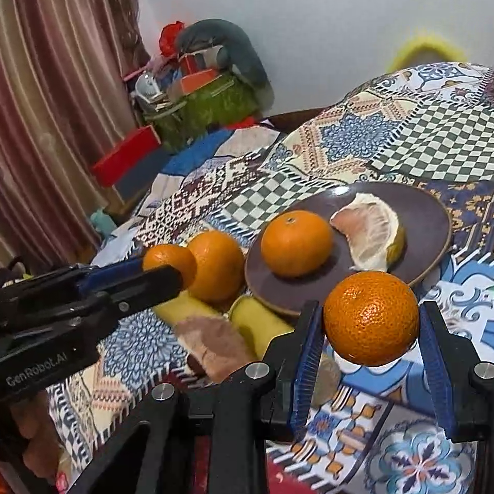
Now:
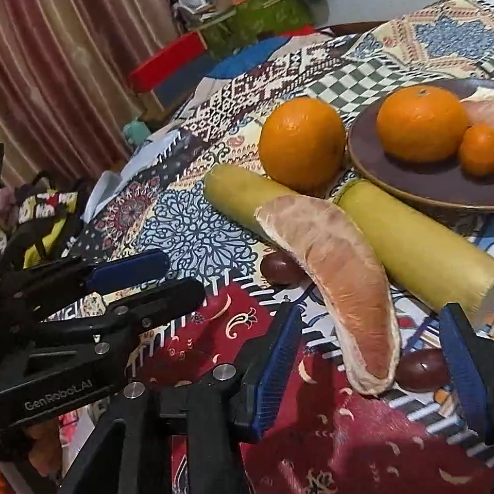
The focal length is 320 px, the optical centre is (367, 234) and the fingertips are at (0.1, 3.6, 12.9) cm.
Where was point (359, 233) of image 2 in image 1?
[241, 340]
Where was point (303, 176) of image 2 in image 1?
[212, 293]
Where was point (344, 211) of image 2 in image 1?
[232, 325]
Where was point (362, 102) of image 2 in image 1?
[266, 219]
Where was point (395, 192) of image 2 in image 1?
[269, 306]
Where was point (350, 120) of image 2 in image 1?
[253, 239]
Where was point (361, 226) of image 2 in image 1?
[244, 334]
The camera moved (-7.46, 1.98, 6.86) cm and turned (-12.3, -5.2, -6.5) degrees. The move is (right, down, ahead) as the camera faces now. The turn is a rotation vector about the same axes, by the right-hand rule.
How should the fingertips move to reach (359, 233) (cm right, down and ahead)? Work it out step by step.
In image 1: (241, 340)
Lens distortion: too large to triangulate
Depth: about 16.3 cm
Right of the camera = (x - centre x) * depth / focal length = (359 - 367) * 16.3 / 320 = -0.4 cm
Down from the camera = (y - centre y) * depth / focal length = (233 - 234) * 16.3 / 320 = -0.1 cm
Offset = (right, down, depth) - fingertips = (-0.4, -0.1, 16.3) - (0.1, 3.6, 12.9) = (-0.5, -3.7, 3.4) cm
If I closed now, would that point be between the fingertips? no
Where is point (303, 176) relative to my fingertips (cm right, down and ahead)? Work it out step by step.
In image 1: (212, 293)
Lens distortion: too large to triangulate
Depth: about 20.7 cm
Right of the camera: about -4.3 cm
Down from the camera: about -3.8 cm
Offset = (right, down, depth) - fingertips = (-4.3, -3.8, 20.7) - (0.1, 3.6, 12.9) = (-4.4, -7.4, 7.8) cm
If I closed now, would that point be between the fingertips? no
